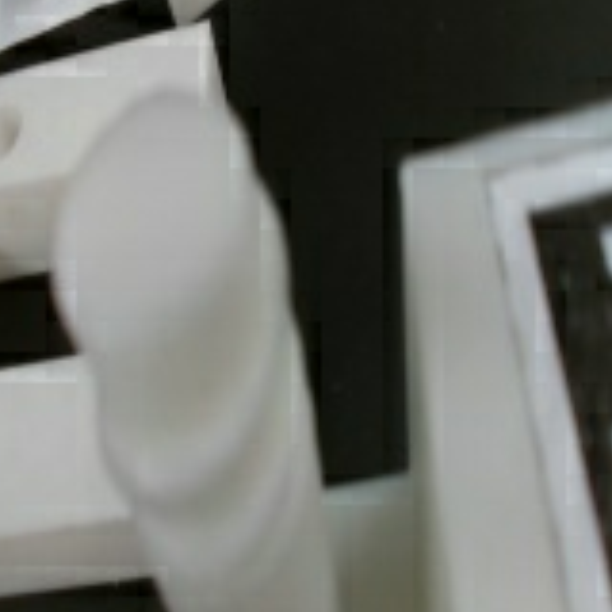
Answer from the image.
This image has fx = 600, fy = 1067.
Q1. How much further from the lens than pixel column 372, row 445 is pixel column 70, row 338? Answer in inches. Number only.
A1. 1.1

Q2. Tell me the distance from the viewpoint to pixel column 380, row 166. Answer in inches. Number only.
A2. 8.5

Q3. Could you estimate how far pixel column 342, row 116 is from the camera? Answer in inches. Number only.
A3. 8.9

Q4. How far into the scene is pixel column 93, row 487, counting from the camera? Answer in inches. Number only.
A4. 6.3

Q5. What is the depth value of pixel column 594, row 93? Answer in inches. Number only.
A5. 8.3

